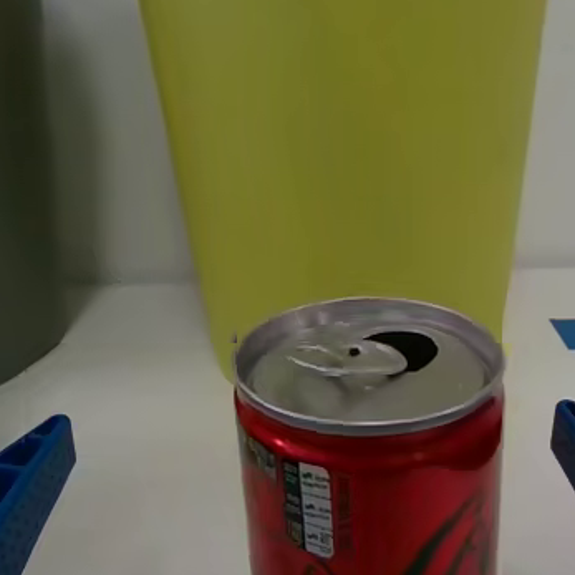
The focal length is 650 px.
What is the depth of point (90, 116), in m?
0.421
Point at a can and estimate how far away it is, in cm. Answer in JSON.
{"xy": [368, 519], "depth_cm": 10.6}
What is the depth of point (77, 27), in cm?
40.3
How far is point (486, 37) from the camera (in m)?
0.243
